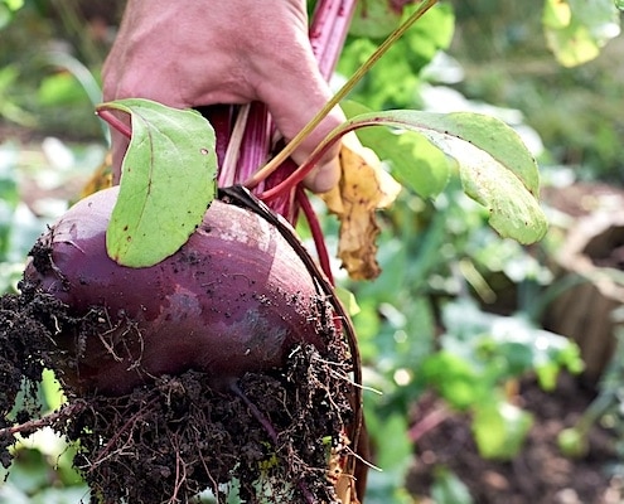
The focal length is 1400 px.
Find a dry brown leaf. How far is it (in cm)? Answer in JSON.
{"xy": [359, 207], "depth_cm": 71.8}
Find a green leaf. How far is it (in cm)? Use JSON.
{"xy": [480, 165], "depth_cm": 56.4}
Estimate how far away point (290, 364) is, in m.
0.589
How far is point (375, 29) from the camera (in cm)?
79.7
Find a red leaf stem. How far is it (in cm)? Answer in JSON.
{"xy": [315, 232], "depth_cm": 68.1}
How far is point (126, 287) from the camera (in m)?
0.571
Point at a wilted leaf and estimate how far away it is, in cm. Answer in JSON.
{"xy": [160, 183], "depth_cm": 54.3}
